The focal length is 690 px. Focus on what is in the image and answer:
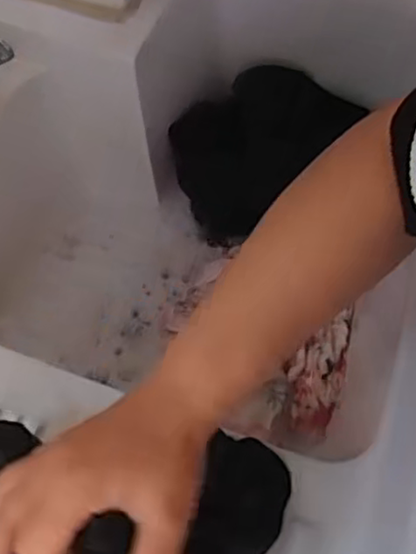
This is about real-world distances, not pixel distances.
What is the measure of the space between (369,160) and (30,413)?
11.67 inches

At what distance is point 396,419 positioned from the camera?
583 mm

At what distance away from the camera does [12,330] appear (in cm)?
69.3

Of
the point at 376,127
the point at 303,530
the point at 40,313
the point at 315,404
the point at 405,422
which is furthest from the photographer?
the point at 40,313

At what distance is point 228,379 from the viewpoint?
1.279ft

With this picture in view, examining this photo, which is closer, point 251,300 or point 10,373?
point 251,300

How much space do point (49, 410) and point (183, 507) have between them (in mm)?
177

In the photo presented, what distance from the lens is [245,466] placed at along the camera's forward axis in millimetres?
466

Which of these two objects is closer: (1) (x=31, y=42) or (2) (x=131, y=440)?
(2) (x=131, y=440)

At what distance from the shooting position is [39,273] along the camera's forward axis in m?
0.727

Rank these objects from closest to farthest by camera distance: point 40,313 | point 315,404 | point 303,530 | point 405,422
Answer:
point 303,530
point 405,422
point 315,404
point 40,313

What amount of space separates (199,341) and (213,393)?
0.030 m

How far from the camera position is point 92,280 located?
0.743m

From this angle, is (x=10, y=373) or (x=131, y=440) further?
(x=10, y=373)

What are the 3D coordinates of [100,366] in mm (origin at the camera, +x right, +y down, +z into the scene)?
(-108, 87, 689)

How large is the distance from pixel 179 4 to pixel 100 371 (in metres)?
0.385

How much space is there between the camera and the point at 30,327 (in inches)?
27.91

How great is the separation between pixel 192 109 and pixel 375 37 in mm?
207

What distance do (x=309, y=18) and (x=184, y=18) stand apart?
0.429ft

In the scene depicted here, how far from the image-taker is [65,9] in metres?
0.624

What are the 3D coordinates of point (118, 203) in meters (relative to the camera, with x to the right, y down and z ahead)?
(-0.100, -0.082, 0.748)

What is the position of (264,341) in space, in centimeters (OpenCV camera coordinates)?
(3.1, 3.5, 39.4)

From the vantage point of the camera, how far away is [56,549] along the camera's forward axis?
0.353 m
